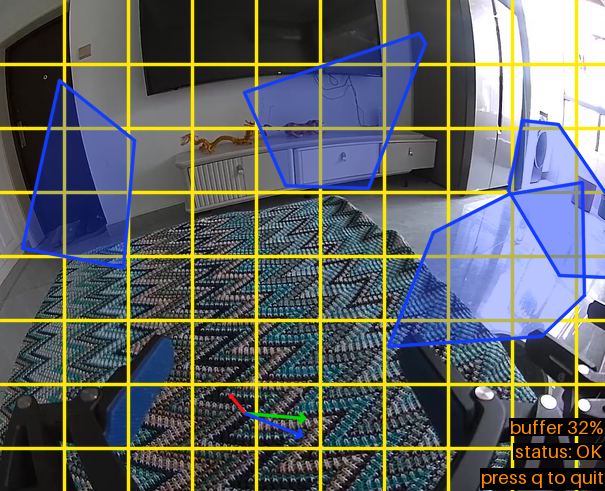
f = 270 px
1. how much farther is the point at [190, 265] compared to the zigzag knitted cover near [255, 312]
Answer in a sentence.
The point at [190, 265] is more remote from the camera than the zigzag knitted cover near [255, 312] by 76 mm.
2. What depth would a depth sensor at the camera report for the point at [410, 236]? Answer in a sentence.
The estimated depth of the point at [410, 236] from the camera is 1315 mm.
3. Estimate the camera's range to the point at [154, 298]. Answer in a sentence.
From where the picture was taken, the point at [154, 298] is about 300 mm away.
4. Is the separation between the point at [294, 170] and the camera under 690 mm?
no
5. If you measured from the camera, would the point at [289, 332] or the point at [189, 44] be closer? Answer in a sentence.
Looking at the point at [289, 332] and the point at [189, 44], the camera sits closer to the point at [289, 332].
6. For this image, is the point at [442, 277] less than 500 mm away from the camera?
no
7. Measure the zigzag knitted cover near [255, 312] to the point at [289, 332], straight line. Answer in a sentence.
Measured point to point, the zigzag knitted cover near [255, 312] and the point at [289, 332] are 47 mm apart.
